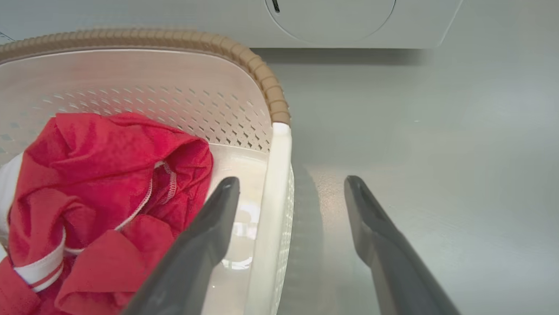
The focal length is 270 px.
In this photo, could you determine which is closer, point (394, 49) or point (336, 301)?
point (336, 301)

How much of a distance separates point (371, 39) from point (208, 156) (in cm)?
20.5

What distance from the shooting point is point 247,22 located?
0.948ft

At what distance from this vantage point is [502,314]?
0.196 meters

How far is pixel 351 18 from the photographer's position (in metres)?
0.260

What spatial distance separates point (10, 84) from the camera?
0.791ft

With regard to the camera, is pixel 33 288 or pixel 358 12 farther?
pixel 358 12

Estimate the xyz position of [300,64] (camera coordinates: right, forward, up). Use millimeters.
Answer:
(26, 325, 111)

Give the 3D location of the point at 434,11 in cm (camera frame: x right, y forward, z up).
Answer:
(14.0, 23.4, 13.2)

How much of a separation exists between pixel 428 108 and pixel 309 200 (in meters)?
0.158

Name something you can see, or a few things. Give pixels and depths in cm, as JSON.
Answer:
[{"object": "round cover", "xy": [330, 0], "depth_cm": 24.5}]

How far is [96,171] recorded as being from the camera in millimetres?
229

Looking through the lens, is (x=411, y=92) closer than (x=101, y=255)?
No

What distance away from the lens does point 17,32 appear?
380 millimetres

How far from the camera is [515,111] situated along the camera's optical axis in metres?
0.243

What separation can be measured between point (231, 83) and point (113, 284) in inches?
6.55

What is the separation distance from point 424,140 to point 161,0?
0.979 feet

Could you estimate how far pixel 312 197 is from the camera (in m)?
0.271
